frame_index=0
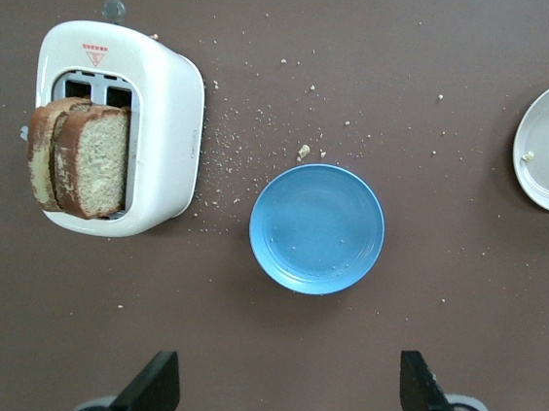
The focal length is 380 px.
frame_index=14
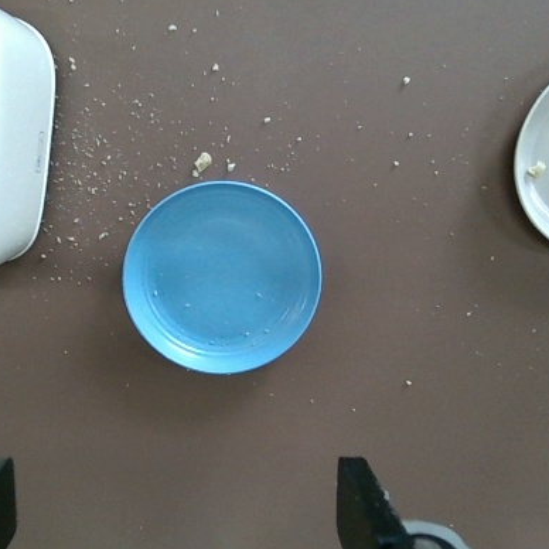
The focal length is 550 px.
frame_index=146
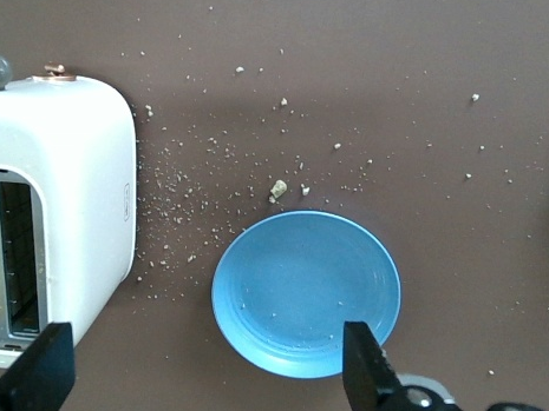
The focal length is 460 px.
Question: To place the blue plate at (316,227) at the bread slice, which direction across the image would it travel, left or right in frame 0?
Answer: left

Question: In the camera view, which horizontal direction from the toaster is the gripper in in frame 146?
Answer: right

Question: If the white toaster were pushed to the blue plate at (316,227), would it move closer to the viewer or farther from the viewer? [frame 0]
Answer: farther

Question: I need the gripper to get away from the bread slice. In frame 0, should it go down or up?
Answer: down

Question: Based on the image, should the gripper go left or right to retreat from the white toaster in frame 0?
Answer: right

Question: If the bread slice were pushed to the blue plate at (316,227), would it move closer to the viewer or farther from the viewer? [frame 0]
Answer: farther

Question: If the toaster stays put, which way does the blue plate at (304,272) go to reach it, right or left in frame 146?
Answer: left

